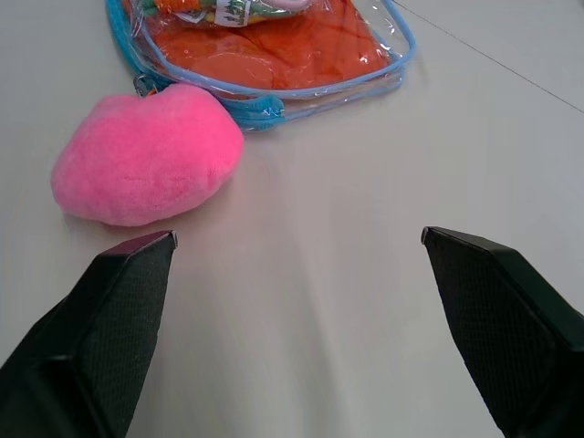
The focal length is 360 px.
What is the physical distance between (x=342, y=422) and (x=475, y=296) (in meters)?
0.10

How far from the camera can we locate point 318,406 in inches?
6.15

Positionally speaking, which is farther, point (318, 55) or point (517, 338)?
point (318, 55)

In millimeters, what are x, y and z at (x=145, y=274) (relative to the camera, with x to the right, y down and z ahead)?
(-31, 12, 79)

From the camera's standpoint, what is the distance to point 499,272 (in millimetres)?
69

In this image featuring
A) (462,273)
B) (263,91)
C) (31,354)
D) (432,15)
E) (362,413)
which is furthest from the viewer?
(432,15)

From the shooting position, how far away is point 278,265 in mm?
189

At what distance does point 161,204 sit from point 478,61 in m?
0.30

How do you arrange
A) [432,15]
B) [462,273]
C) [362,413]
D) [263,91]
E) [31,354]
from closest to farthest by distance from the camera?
[31,354] → [462,273] → [362,413] → [263,91] → [432,15]

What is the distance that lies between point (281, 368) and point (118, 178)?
0.365 ft

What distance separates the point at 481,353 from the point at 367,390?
3.86 inches

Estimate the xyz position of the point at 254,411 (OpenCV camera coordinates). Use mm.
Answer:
(-14, 83, 154)

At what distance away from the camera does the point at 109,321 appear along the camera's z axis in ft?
0.20

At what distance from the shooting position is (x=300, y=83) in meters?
0.24

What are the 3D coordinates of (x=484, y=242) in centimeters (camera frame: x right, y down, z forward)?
(4.4, 0.5, 8.0)

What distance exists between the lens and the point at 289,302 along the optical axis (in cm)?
18.0

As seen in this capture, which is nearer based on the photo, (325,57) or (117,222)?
(117,222)

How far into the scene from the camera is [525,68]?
31.6cm

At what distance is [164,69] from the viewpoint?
20.4 cm

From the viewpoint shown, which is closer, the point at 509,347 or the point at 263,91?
the point at 509,347

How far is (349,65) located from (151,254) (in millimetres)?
230

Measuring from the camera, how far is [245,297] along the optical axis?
0.18 m

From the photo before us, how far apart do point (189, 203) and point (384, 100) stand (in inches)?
6.82
